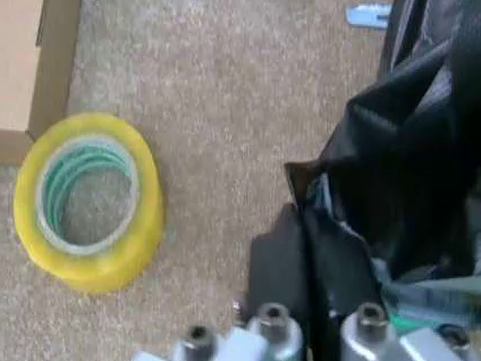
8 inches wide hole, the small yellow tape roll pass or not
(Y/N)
Y
